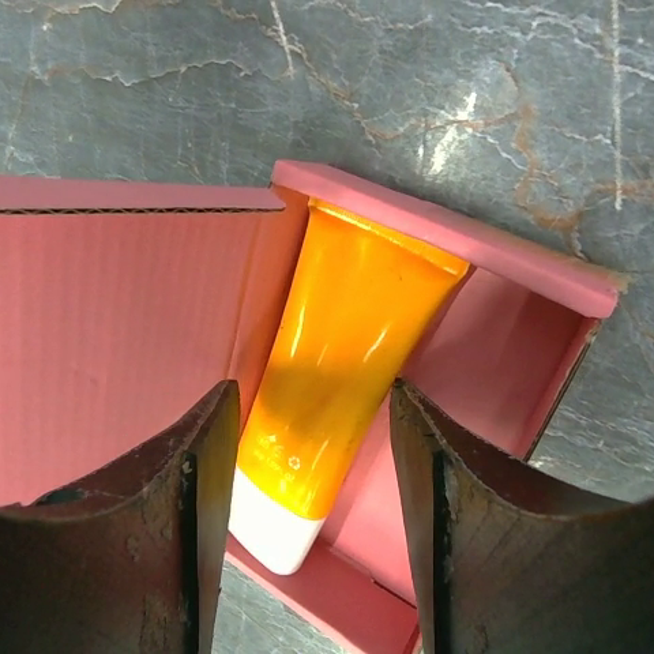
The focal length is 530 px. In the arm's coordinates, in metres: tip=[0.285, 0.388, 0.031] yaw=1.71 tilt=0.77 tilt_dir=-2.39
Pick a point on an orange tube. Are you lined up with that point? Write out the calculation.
Orange tube: pixel (345, 354)
Going straight down, the gripper lands at: (313, 393)
Offset right in the image ≈ 0.011 m
Offset up in the image ≈ 0.015 m
Image right, in the arm's axes = (cos(yaw), sin(yaw)) = (cos(1.71), sin(1.71)) = (-0.139, 0.990)
Image up, in the arm's axes = (-sin(yaw), cos(yaw)) = (-0.990, -0.139)
Move = offset right × image right + offset up × image up = 0.011 × (-0.139, 0.990) + 0.015 × (-0.990, -0.139) = (-0.016, 0.009) m
Goal = tip + move = (0.285, 0.388) + (-0.016, 0.009) = (0.269, 0.397) m
Length of the move = √((-0.016)² + 0.009²) = 0.018 m
Lined up (within 0.02 m)? 0.018 < 0.02, so yes
